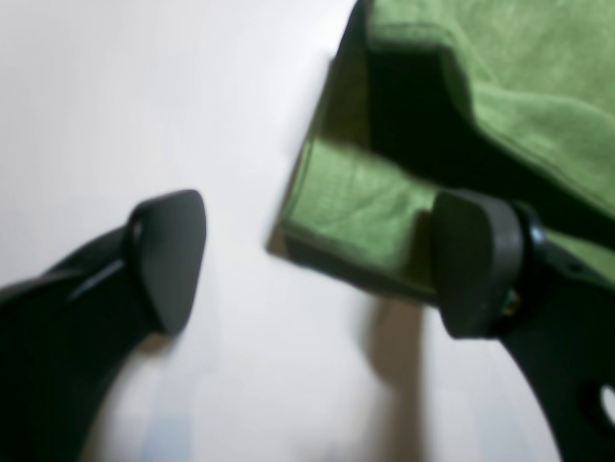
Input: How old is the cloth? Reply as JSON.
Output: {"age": null, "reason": "can't tell from the photo"}
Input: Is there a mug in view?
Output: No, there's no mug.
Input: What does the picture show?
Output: A folded green cloth lies on a plain white surface, with two dark gripper fingers reaching in from the left and right.
Input: What depth would a depth sensor at the camera report for the point at (x=293, y=45) (m)? Digits only.
Output: 0.119
Input: Report the depth value at the point located at (x=354, y=212). Give it in m. Digits only.
Output: 0.116
Input: the point at (x=576, y=233) or the point at (x=409, y=25) nearer to camera
Output: point at (x=409, y=25)
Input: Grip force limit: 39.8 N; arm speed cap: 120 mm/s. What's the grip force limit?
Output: 39.8 N
Input: Is the point at (x=593, y=66) located more distant from the camera compared to the point at (x=249, y=436)? Reply YES or NO.
Output: YES.
